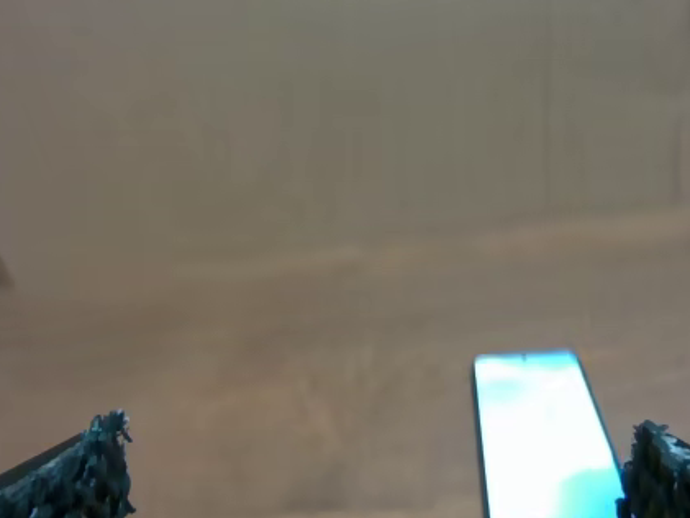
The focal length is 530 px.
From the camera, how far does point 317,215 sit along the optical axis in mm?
611

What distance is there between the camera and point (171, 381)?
1.466ft

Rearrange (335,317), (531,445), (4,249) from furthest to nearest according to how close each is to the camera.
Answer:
(4,249)
(335,317)
(531,445)

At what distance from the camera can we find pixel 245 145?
581 mm

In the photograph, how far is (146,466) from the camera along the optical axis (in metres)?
0.36

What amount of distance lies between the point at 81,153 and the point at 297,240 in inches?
9.82

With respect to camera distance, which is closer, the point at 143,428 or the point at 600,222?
the point at 143,428

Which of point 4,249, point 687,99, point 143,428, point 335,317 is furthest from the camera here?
point 4,249

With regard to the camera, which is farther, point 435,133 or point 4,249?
point 4,249

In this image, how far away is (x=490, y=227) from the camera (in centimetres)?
60.1

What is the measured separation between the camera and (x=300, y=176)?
59.3 centimetres

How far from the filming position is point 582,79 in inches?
21.09

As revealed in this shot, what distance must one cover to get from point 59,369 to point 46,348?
5.2cm

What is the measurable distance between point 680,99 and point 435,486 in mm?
486

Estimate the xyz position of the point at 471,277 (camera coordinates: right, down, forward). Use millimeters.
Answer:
(123, 18, 510)

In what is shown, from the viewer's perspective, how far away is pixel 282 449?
35.3cm

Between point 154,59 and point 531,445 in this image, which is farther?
point 154,59

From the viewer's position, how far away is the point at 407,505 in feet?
0.97

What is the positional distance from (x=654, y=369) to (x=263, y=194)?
422mm

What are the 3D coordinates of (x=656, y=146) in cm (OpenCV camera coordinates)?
(34.0, -12.3, 55.8)

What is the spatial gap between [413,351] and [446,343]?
1.07 inches

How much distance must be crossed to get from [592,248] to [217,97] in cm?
41.3

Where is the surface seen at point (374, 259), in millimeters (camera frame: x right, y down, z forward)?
(33, 1, 580)
